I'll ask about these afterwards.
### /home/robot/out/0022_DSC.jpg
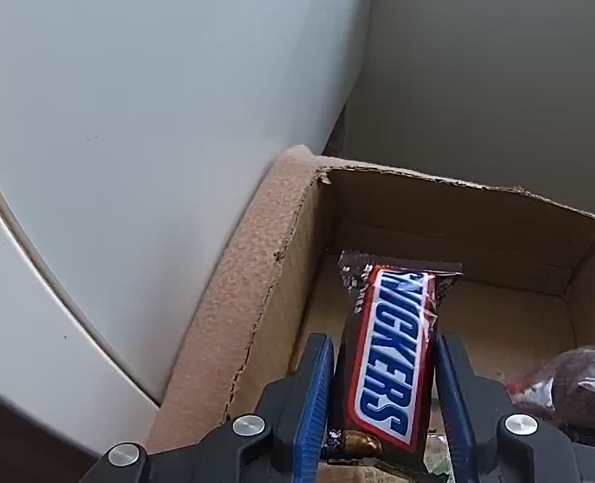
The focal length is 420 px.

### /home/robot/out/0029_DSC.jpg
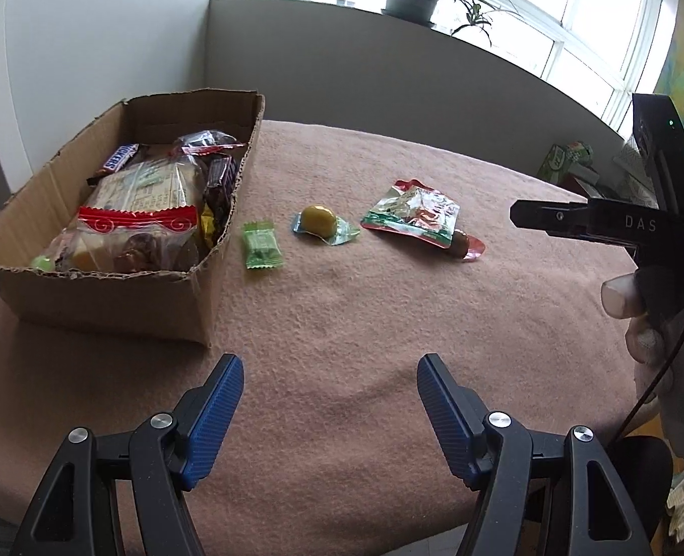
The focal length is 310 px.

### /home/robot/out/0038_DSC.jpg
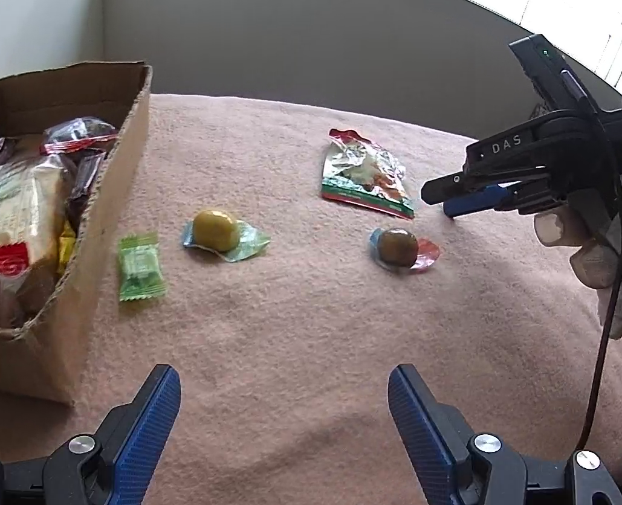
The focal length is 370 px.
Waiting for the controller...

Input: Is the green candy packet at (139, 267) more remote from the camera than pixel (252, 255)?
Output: no
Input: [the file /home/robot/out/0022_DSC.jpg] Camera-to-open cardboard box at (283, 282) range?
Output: 16.9 cm
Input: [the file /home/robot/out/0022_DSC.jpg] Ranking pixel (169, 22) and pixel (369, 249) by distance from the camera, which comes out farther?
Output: pixel (369, 249)
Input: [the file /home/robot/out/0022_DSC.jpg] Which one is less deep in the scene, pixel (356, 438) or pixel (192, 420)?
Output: pixel (356, 438)
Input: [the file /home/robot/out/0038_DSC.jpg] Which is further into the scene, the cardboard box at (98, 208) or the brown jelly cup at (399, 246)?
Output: the brown jelly cup
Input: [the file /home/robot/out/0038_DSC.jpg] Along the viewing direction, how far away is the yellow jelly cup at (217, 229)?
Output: 20.5 cm
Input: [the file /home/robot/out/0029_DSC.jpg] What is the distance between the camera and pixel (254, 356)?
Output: 15.6 cm
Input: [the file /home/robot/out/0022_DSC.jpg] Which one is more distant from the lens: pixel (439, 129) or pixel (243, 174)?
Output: pixel (439, 129)
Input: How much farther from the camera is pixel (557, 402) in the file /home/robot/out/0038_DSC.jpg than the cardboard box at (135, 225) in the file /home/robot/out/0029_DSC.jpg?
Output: 7.6 cm
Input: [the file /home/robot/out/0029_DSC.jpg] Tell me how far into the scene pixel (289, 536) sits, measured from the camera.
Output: 10.0 cm
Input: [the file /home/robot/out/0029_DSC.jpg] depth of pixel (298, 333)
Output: 17.1 cm
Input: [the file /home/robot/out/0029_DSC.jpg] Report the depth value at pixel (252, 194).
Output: 25.2 cm
